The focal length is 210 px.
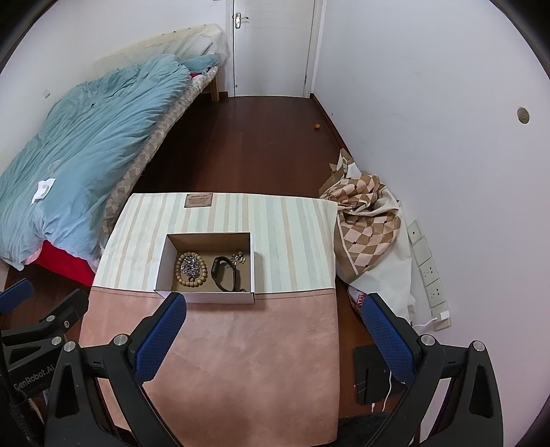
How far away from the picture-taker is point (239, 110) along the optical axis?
1812 mm

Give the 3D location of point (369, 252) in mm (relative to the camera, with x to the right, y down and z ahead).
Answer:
(360, 70, 745)

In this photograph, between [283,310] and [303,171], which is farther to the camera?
[303,171]

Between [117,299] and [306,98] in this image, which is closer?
[117,299]

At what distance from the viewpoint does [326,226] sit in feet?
1.673

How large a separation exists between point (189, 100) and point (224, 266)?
3.928 feet

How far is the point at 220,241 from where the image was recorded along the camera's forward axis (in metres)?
0.414

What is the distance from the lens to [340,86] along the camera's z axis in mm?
1309

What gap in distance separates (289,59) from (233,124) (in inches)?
40.89

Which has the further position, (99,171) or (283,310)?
(99,171)

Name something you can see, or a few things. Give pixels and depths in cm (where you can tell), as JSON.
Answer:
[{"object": "open white cardboard box", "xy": [163, 261], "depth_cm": 36.5}, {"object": "blue duvet", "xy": [86, 131]}, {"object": "black wristband", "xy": [225, 270], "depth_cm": 42.6}, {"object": "wooden bead bracelet", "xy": [191, 269]}, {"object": "white door", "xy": [275, 45]}]

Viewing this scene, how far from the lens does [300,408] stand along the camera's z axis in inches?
10.99

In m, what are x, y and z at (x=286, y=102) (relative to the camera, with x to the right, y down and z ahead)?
(0.134, -1.417, 1.980)

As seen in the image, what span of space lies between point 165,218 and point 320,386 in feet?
1.692

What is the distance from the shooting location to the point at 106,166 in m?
0.465

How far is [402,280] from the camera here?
2.262ft

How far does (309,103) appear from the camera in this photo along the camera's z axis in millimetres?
2011

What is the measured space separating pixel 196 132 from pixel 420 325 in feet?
6.375
